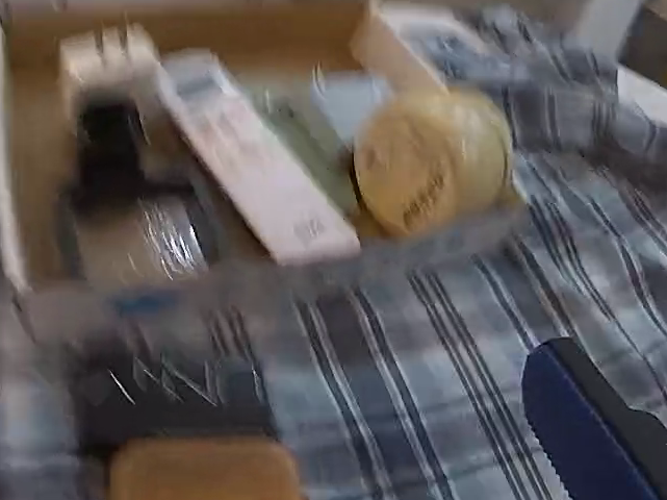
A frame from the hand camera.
If the arm slides the white charger at x=99, y=57 to the left in the image, does that move it toward or away from the white remote at x=249, y=163? away from
With image rows numbered from the top starting at zero, is the row number of the white remote at x=249, y=163 larger than that of the white charger at x=99, y=57? yes
Would moving the tape roll at x=432, y=163 a bit to the right, as the camera sees it, bring it sideways closer to the white charger at x=99, y=57? no
